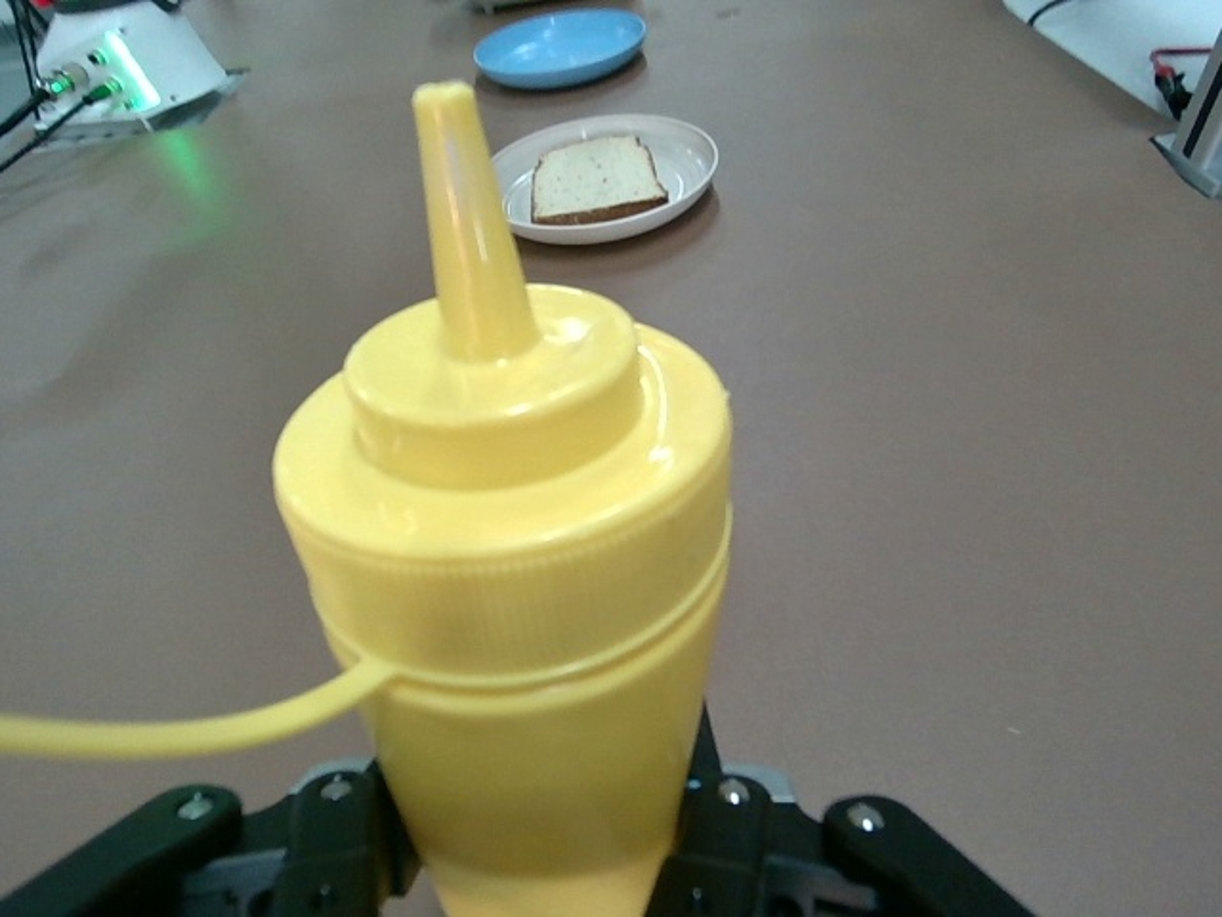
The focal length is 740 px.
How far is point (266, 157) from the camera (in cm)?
77.3
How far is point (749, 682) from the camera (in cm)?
30.3
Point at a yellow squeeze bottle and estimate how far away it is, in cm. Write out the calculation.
Location: (503, 488)
Edge pixels: (277, 497), (727, 505)
Span in the image = sqrt((727 - 277)^2 + (505 - 497)^2) = 450 px
Physical span ≈ 5.4 cm
Depth = focal length * physical span / span in the image = 740 * 5.4 / 450 = 8.9 cm
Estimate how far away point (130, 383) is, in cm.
51.3
